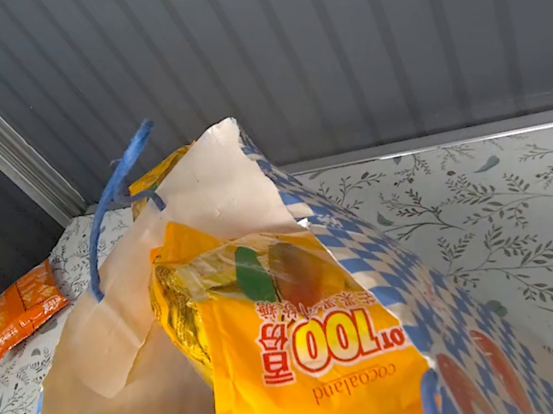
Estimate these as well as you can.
camera to pixel (436, 45) distance pls
Use inches. Answer: 21.5
depth of pixel (98, 95)
Use inches. Answer: 29.1
Pixel (32, 211) is less than 20 inches from camera, true? Answer: no
Can you tell if pixel (521, 88) is closer to the camera than pixel (332, 140)? Answer: yes
How far off is pixel (264, 54) from whoever took this picture (inches)? Answer: 24.1
Quick one: depth of pixel (364, 160) (inches)? Answer: 25.0
Determine the distance from pixel (264, 54) to pixel (98, 95). Use inches. Answer: 10.9
What's the length of the vector from pixel (521, 88) to pixel (364, 160) (inches)? Answer: 7.4
